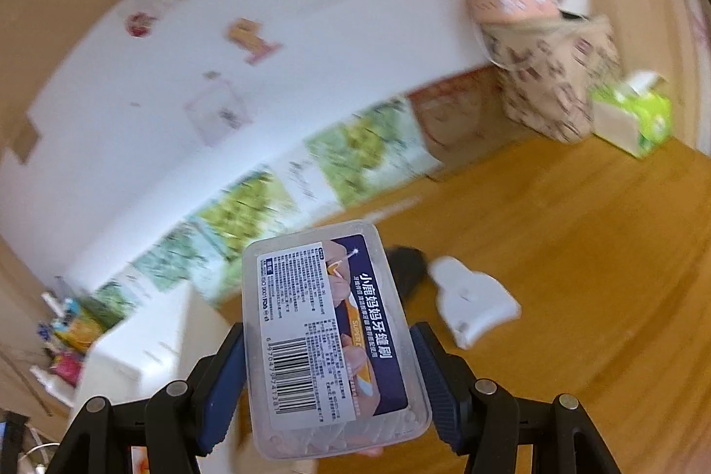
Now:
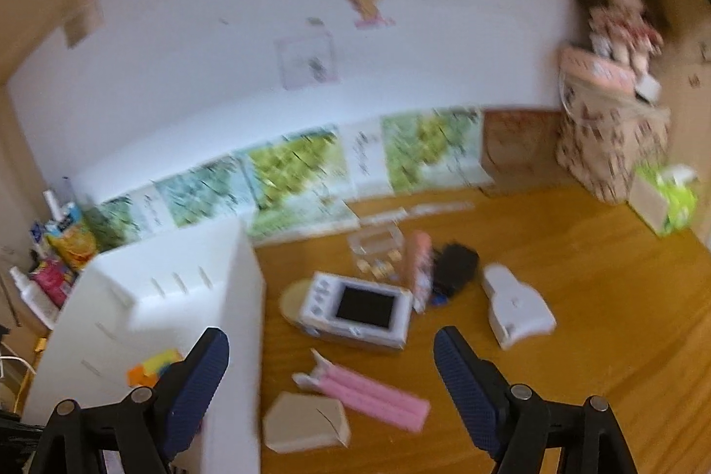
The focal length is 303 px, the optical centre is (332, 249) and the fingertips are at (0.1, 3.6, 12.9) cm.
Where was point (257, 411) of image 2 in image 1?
[234, 451]
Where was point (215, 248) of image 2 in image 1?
[177, 314]
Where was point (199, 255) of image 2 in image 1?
[173, 322]
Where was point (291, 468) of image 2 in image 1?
out of view
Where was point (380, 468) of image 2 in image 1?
out of view
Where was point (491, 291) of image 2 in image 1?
[440, 289]
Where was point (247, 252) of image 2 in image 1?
[203, 310]
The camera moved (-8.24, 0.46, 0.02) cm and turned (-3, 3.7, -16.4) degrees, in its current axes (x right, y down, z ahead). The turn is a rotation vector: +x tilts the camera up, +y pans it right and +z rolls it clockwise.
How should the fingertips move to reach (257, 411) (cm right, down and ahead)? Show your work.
In image 1: (234, 451)
Lens distortion: too large to triangulate
Estimated depth ≈ 21.4 cm
Right of the camera ≈ -6.1 cm
Down from the camera ≈ 13.1 cm
Offset = (right, down, depth) - fingertips = (-6.1, 13.1, 21.4) - (0.1, 3.6, 12.9) = (-6.2, 9.5, 8.5) cm
Would the fingertips close on that exact spot? no
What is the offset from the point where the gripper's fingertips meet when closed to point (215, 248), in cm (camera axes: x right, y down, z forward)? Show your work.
In image 1: (177, 314)
Lens distortion: too large to triangulate
Estimated depth ≈ 31.6 cm
Right of the camera ≈ -12.9 cm
Down from the camera ≈ 0.0 cm
Offset = (right, down, depth) - fingertips = (-12.9, 0.0, 31.6) - (0.1, 3.6, 12.9) = (-13.0, -3.6, 18.7) cm
Would the fingertips close on that exact spot? no
